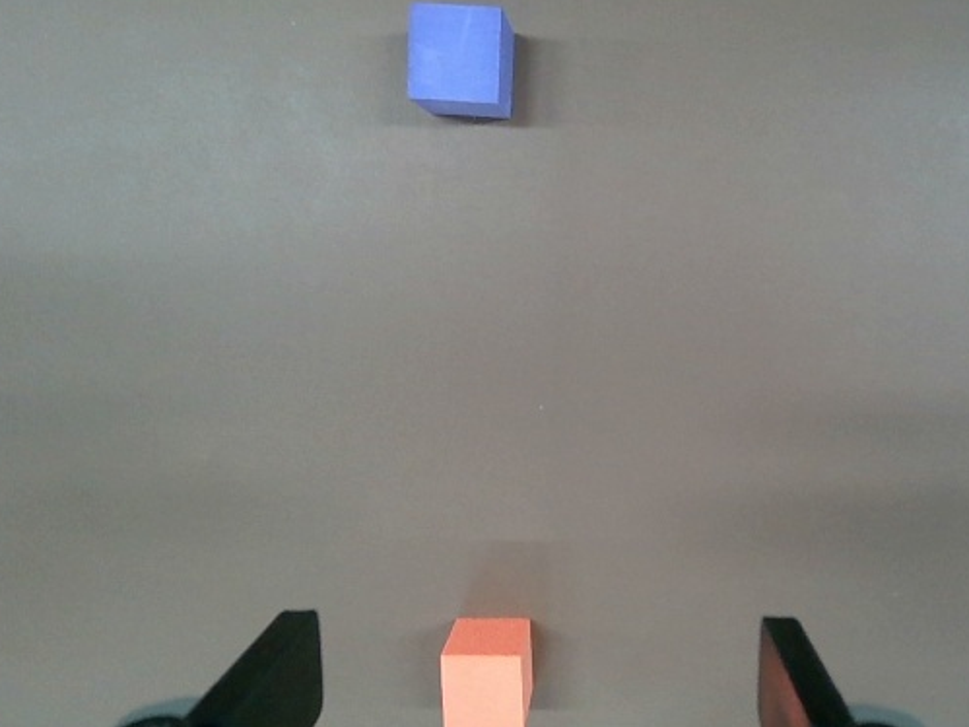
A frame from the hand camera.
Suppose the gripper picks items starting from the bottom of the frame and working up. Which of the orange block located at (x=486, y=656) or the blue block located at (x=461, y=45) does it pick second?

the blue block

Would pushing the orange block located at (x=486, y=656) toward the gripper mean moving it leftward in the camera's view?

no

